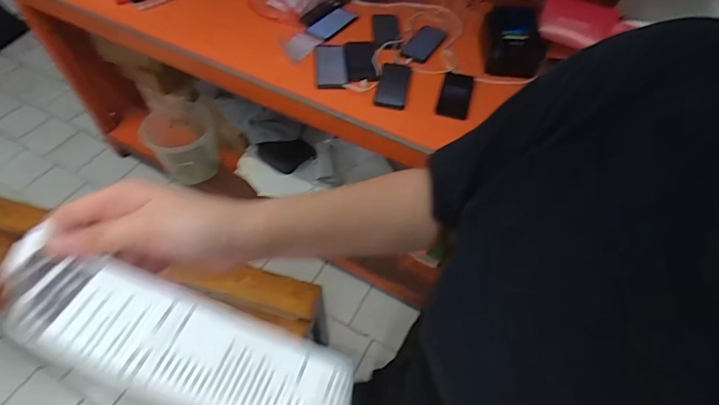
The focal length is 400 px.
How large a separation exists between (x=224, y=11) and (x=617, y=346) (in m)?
1.216

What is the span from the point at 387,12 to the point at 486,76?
36.8 cm

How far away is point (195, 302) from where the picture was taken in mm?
263

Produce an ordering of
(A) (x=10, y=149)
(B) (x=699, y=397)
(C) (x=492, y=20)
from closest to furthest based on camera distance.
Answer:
(B) (x=699, y=397), (C) (x=492, y=20), (A) (x=10, y=149)

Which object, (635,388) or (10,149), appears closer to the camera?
(635,388)

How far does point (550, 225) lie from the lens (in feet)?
1.018

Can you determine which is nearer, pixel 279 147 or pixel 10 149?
pixel 279 147

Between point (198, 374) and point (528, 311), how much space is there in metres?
0.245

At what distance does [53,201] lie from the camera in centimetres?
172.1

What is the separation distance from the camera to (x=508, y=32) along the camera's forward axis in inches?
37.43

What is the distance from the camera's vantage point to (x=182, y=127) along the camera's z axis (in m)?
1.558

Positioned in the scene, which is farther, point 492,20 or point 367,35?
point 367,35

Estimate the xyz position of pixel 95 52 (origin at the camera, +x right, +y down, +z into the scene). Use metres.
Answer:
(-0.945, -0.537, 1.436)

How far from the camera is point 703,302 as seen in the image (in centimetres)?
28.5

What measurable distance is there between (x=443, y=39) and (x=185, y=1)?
0.738 meters

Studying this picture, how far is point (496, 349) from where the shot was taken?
318mm

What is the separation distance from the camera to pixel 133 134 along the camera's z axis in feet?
5.586

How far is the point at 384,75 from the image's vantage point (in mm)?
947

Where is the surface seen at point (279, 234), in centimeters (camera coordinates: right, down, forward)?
(-6.2, 2.4, 31.0)

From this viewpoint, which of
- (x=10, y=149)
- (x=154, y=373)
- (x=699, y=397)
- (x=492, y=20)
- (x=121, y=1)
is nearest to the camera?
(x=154, y=373)

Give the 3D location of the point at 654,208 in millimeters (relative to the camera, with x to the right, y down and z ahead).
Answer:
(213, 4, 290)

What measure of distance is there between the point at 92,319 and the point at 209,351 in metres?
0.071

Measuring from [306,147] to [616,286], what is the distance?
132.5 centimetres
